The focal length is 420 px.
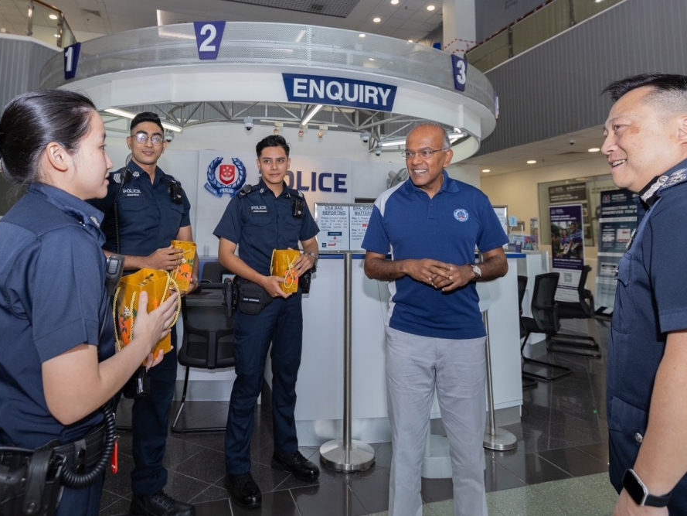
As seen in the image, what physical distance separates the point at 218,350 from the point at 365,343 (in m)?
1.04

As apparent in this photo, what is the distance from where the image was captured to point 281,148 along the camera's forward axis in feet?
7.78

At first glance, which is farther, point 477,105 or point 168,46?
point 477,105

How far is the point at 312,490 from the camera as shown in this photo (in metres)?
2.24

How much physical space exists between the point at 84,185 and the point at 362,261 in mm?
1978

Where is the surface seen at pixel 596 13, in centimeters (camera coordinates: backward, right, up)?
(-655, 394, 381)

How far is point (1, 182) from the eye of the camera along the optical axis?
7166mm

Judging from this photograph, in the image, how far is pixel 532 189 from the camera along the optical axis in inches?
388

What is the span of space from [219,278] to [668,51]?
6.52 m

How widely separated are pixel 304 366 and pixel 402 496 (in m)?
1.25

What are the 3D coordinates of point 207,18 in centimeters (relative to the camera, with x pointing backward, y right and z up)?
(-1015, -323, 571)

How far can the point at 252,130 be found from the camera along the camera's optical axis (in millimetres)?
6970

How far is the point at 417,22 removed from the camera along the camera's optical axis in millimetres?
10347

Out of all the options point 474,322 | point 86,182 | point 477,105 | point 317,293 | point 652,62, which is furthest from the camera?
point 652,62

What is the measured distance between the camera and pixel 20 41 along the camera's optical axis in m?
6.83

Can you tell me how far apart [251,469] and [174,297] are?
1780 mm

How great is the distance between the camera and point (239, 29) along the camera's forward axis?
3132 mm

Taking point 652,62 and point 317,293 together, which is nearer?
point 317,293

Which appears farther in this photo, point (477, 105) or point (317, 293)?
point (477, 105)

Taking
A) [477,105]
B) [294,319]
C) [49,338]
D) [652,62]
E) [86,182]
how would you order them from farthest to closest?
[652,62], [477,105], [294,319], [86,182], [49,338]

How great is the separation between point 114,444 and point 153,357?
0.22 m

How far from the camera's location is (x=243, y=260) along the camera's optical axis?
93.0 inches

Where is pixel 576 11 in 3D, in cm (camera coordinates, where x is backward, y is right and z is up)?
(-684, 380, 400)
